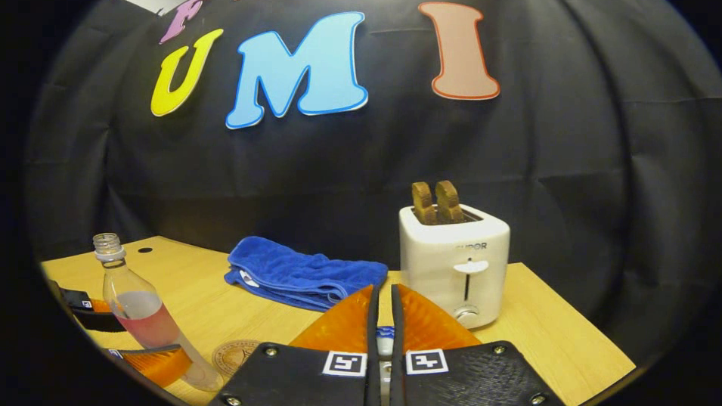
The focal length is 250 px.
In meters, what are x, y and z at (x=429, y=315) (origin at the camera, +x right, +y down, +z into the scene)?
(0.032, 0.063, 0.102)

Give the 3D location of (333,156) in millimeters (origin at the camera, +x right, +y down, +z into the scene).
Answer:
(-54, -102, 460)

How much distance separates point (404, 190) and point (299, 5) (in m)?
0.626

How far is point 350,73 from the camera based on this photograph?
1.369 ft

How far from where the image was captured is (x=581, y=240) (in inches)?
13.06

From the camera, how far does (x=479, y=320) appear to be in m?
0.235

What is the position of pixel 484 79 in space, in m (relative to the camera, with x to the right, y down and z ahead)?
(0.258, -0.290, 0.397)

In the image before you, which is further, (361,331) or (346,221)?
(346,221)

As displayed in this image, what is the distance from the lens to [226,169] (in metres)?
0.499

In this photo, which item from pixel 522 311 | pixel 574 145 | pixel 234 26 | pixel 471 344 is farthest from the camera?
pixel 234 26

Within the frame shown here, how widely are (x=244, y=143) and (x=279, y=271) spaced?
316 millimetres

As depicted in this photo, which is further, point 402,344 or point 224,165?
point 224,165

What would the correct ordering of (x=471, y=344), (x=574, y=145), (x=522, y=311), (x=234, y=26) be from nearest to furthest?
(x=471, y=344)
(x=522, y=311)
(x=574, y=145)
(x=234, y=26)

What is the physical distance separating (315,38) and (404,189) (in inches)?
17.15

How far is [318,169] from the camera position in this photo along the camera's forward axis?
470mm

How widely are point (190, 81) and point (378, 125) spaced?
0.544m

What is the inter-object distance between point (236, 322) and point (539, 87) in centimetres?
74.7

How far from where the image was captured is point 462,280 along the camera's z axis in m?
0.228

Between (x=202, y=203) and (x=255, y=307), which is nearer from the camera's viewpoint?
(x=255, y=307)

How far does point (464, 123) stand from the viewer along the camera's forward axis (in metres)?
0.421

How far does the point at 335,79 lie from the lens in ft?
1.388

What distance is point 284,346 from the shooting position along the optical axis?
7.2cm

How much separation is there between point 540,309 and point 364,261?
322mm
